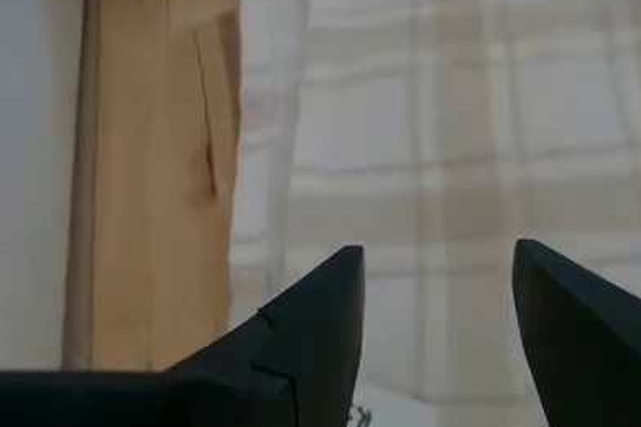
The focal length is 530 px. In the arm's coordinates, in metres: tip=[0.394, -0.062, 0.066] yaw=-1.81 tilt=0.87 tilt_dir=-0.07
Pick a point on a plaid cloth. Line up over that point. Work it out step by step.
Plaid cloth: pixel (557, 87)
Going straight down, the gripper lands at: (472, 336)
Offset right in the image ≈ 0.037 m
Offset up in the image ≈ 0.086 m
Image right, in the arm's axes = (cos(yaw), sin(yaw)) = (cos(-1.81), sin(-1.81)) = (-0.237, -0.972)
Image up, in the arm's axes = (-sin(yaw), cos(yaw)) = (0.972, -0.237)
Move = offset right × image right + offset up × image up = 0.037 × (-0.237, -0.972) + 0.086 × (0.972, -0.237) = (0.075, -0.056) m
New position = tip + move = (0.394, -0.062) + (0.075, -0.056) = (0.469, -0.118) m
Length of the move = √(0.075² + (-0.056)²) = 0.094 m
Already lined up (within 0.02 m)? 0.094 ≥ 0.02, so no
